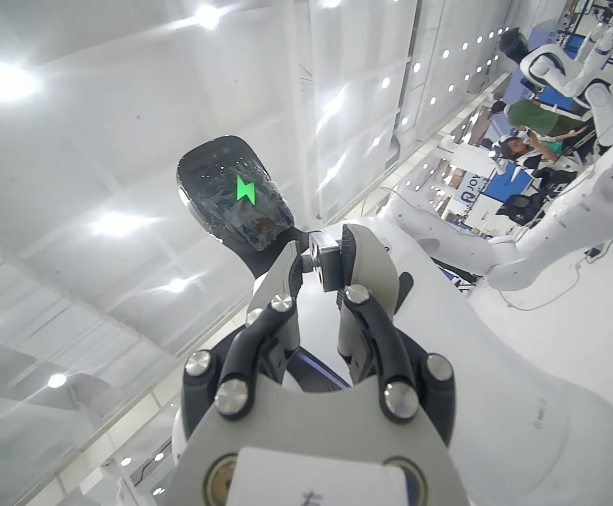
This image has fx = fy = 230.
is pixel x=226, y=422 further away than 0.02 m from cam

Yes.

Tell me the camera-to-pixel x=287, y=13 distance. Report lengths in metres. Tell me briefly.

Pixel x=287, y=13 has a depth from the camera of 2.51 m.

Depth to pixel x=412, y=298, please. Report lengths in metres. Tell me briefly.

Along the camera's viewing axis, pixel x=412, y=298 is 0.31 m out.

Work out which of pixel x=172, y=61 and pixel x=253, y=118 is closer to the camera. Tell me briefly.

Measured from the camera, the closer of pixel x=172, y=61 and pixel x=253, y=118 is pixel x=172, y=61.

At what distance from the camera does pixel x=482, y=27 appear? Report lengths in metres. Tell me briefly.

Measured from the camera, pixel x=482, y=27 is 4.72 m away.

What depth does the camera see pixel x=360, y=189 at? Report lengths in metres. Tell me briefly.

Measured from the camera, pixel x=360, y=189 is 5.32 m away.

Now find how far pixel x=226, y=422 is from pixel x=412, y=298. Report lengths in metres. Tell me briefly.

The actual distance between pixel x=412, y=298 and pixel x=226, y=422 is close to 0.30 m.

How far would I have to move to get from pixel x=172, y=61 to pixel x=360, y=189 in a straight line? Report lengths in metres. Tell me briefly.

Going straight from pixel x=172, y=61 to pixel x=360, y=189 covers 4.08 m.

